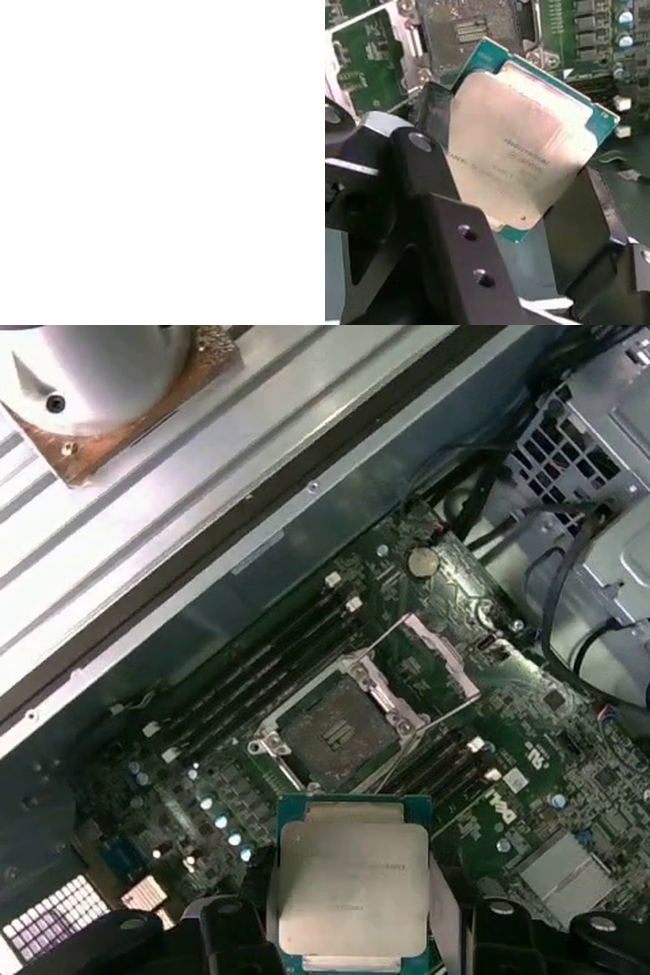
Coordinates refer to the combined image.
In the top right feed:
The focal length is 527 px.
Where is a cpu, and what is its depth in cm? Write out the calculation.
Position in the image: (518, 151)
Edges: (451, 104), (572, 181)
Apparent size = √((572 − 451)² + (181 − 104)²) = 143 px
True size ≈ 3.9 cm
Depth = focal length × true size / apparent size = 527 × 3.9 / 143 = 14.4 cm
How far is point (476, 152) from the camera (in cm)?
14.2
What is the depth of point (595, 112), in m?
0.145
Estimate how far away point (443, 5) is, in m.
0.312
